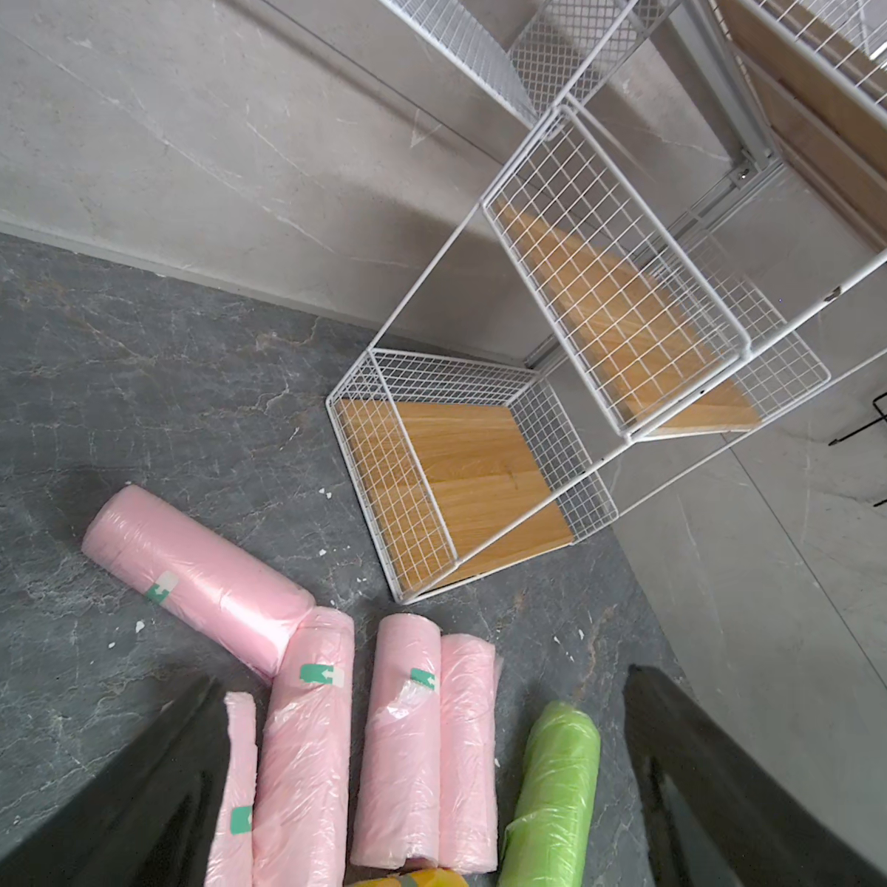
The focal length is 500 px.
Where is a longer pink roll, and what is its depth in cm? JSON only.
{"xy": [398, 789], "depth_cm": 29.5}
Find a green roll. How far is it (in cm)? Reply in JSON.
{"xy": [546, 833], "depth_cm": 34.1}
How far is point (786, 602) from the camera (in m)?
0.618
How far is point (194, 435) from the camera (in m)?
0.384
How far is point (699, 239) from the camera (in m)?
0.721
